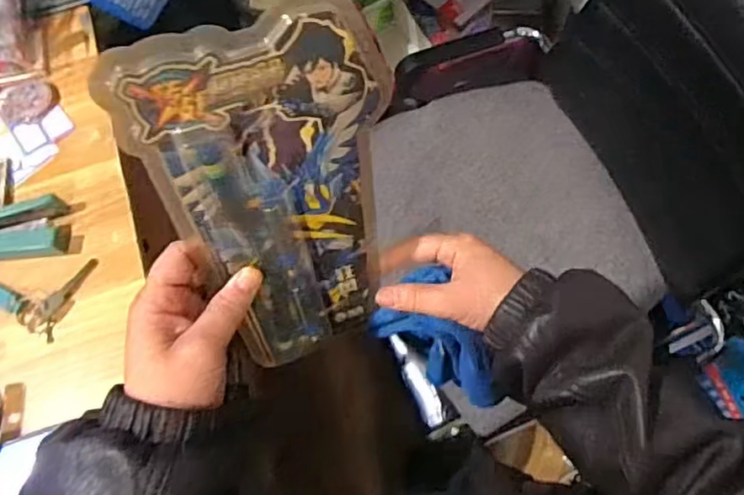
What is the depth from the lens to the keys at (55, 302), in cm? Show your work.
Opposite edges: (96, 259), (46, 342)
True span across the line of sight ≈ 9.8 cm
Span in pixels = √((96 - 46)² + (342 - 259)²) = 97 px
Focal length ≈ 620 px
Distance = focal length × true span / span in pixels = 620 × 9.8 / 97 = 62.6 cm
